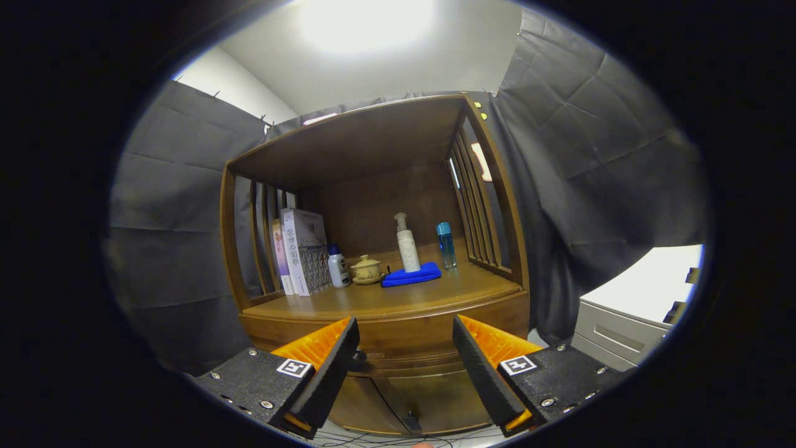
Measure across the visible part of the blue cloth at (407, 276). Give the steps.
True size ≈ 13.7 cm
Opposite edges: (382, 283), (438, 268)
Size in pixels = sqrt((438 - 382)^2 + (283 - 268)^2) = 58 px
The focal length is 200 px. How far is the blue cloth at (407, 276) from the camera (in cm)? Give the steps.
Distance from the camera = focal length * true size / size in pixels = 200 * 13.7 / 58 = 47.2 cm
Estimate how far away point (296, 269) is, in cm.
45.1
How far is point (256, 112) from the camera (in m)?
1.21
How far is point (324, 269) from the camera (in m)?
0.56
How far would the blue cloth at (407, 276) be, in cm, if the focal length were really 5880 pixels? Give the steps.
Distance from the camera = focal length * true size / size in pixels = 5880 * 13.7 / 58 = 1388.9 cm
